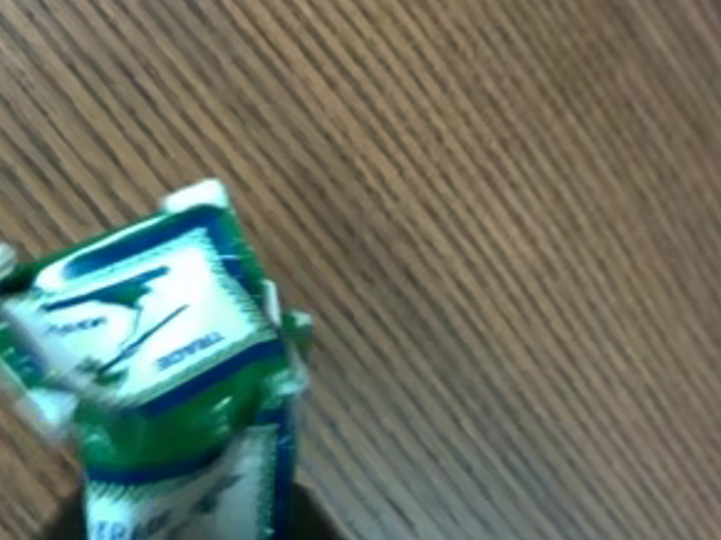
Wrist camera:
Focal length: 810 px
Of the spot at [78, 214] and the spot at [187, 434], the one in front from the camera's view is the spot at [187, 434].
Along the optical axis, the spot at [536, 135] is offset behind the spot at [246, 442] by 0.044 m.
Seen from the camera, the spot at [548, 521] lies at a depth of 0.131 m.
